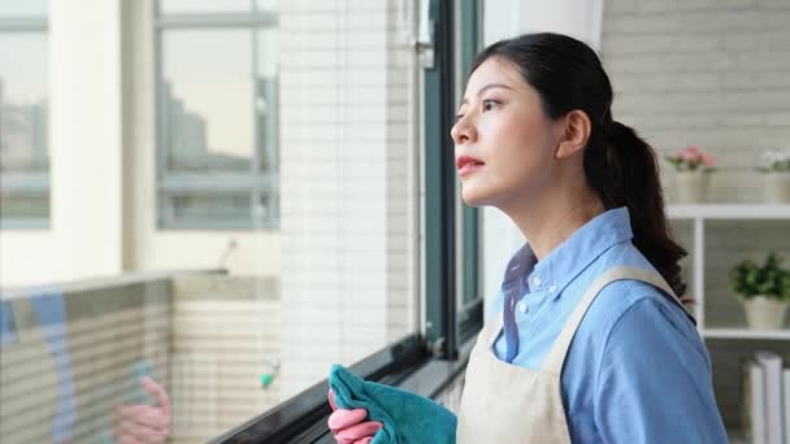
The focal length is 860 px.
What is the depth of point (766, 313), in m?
3.373
